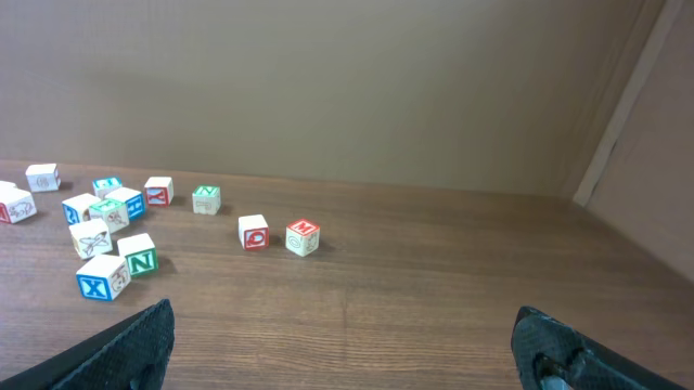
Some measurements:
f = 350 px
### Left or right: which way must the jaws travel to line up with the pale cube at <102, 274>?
left

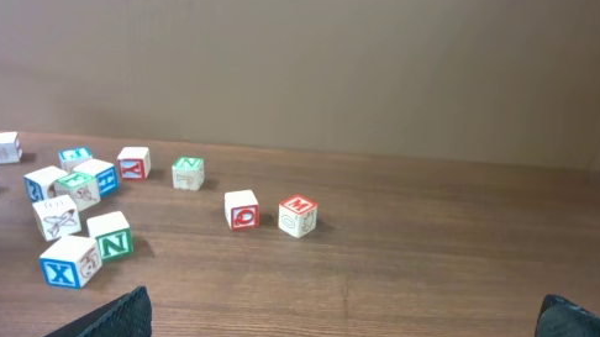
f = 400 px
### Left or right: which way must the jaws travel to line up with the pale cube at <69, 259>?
left

